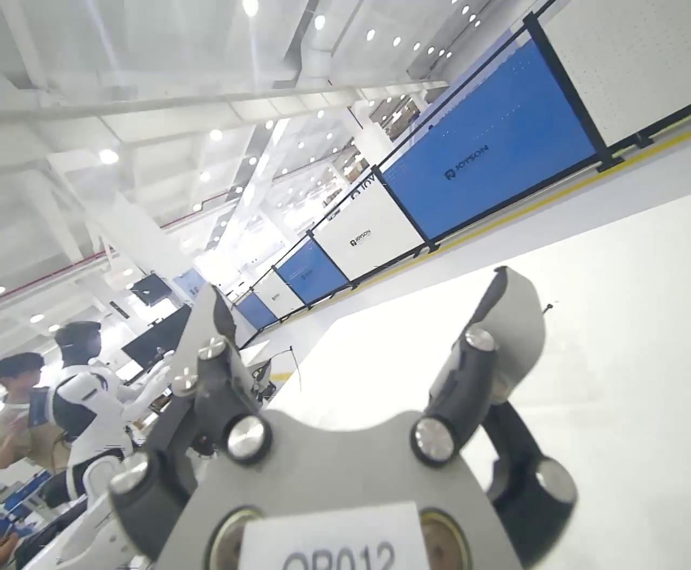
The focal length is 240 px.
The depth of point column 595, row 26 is 45 in.
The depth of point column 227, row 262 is 198 in.
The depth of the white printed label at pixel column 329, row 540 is 2 in.
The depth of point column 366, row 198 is 95 in.
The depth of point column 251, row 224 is 208 in.
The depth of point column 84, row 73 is 106 in.
